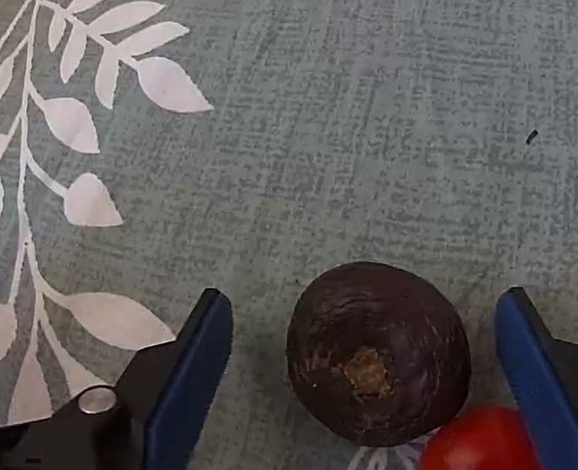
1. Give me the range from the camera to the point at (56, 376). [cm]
Roughly 14.6 centimetres from the viewpoint.
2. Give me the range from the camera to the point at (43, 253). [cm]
Roughly 16.6 centimetres from the viewpoint.
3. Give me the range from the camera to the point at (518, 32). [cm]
Roughly 15.3 centimetres from the viewpoint.
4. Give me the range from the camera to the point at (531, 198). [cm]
Roughly 13.2 centimetres from the viewpoint.
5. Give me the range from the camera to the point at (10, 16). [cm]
Roughly 22.8 centimetres from the viewpoint.
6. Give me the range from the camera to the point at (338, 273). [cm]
Roughly 11.3 centimetres from the viewpoint.
